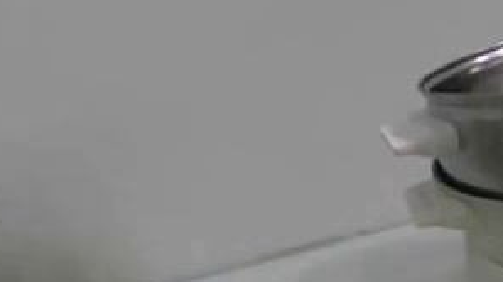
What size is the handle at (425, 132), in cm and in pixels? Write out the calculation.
Actual size: about 5.6 cm
Endpoints: (382, 132), (456, 132)
Apparent size = 456 - 382 = 74 px
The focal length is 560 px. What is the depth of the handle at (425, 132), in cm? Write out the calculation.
Distance from the camera = focal length * actual size / apparent size = 560 * 5.6 / 74 = 42.4 cm
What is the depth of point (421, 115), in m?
0.413
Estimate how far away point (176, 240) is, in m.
0.786
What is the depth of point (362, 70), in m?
0.713
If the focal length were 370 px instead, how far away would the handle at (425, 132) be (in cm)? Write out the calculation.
Distance from the camera = focal length * actual size / apparent size = 370 * 5.6 / 74 = 28.0 cm
